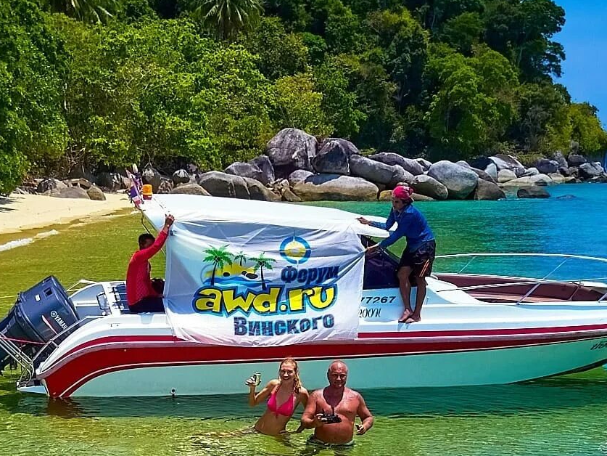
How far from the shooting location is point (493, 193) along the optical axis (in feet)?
181

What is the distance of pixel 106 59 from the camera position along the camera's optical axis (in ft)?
143

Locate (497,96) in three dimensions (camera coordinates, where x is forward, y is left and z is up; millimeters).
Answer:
(80204, -18552, 12548)

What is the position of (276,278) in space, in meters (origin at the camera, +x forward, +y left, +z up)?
(9.37, 0.30, -0.57)

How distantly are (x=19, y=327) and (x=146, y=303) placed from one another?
145 cm

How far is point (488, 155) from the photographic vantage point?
78.7 metres

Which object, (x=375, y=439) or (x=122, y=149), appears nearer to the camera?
(x=375, y=439)

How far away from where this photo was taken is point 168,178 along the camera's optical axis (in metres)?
49.0

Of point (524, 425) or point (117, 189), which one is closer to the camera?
point (524, 425)

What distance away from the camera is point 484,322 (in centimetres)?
994

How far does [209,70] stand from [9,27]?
2348 cm

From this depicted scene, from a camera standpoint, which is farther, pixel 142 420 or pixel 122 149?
pixel 122 149

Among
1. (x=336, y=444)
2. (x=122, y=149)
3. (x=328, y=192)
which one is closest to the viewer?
(x=336, y=444)

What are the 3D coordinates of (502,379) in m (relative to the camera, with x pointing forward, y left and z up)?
(10.35, -2.45, -1.87)

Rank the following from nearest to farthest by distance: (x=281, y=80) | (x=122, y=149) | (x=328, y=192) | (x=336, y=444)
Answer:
(x=336, y=444) < (x=122, y=149) < (x=328, y=192) < (x=281, y=80)

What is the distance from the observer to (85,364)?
926 centimetres

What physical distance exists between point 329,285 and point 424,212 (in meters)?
34.0

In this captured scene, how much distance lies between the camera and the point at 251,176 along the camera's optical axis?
1949 inches

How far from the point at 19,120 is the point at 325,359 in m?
22.1

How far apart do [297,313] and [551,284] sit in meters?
4.25

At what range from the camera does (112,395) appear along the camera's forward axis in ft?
31.3

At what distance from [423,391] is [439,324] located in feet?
3.17

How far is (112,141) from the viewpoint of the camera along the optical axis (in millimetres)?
41442
